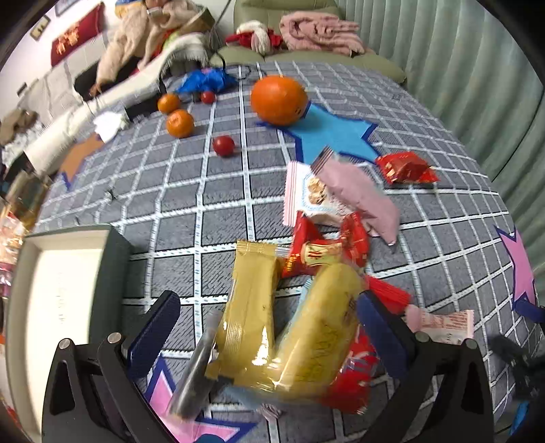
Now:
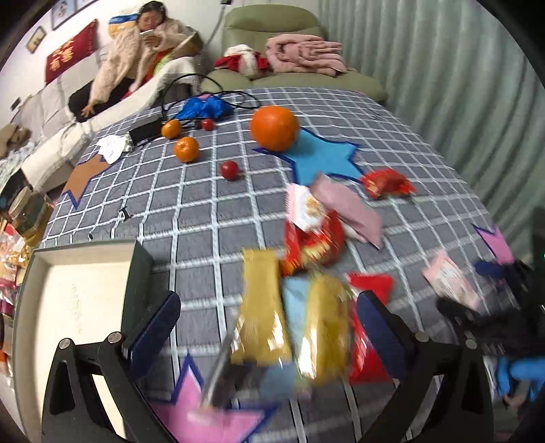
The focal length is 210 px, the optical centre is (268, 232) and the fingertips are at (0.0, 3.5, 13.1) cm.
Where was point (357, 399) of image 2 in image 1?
[345, 428]
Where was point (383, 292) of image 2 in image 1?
[393, 303]
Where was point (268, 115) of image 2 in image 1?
[270, 84]
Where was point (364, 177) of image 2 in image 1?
[380, 158]
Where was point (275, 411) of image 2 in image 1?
[250, 429]
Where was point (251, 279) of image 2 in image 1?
[241, 277]
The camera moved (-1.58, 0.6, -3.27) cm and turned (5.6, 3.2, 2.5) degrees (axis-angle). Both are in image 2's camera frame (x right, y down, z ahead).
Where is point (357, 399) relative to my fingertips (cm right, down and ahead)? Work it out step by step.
In image 1: (345, 428)
Lens distortion: too large to triangulate
Depth by eye ≈ 11.2 cm
Right of the camera ≈ 6.9 cm
Down from the camera ≈ 12.8 cm
From the fingertips = (right, down, depth) - fingertips = (6.9, 12.8, 11.2) - (0.0, 3.5, 13.1) = (6.9, 9.3, -1.9) cm
If I closed now, would that point be between the fingertips? no
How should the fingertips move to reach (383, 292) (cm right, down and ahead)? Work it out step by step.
In image 1: (393, 303)
Lens distortion: noticeable, but triangulation still works here
With the camera's turn undone = (393, 303) rotated by (-5.6, -3.2, -2.5) degrees = (385, 319)
Parallax in y = 319 - 292 = 27 px
Pixels from centre = 319 - 232 = 87 px
Depth = (focal length × move down - pixels from centre × move ahead) / parallax = (210 × 0.6 - 87 × (-3.27)) / 27 = (126 - (-284.49)) / 27 = 410.49 / 27 = 15.2 cm
Right of the camera ≈ 9.7 cm
Down from the camera ≈ 5.0 cm
From the fingertips = (right, down, depth) - fingertips = (9.7, 5.0, 15.2) - (0.0, 3.5, 13.1) = (9.7, 1.5, 2.1) cm
If I closed now, would that point be between the fingertips? no
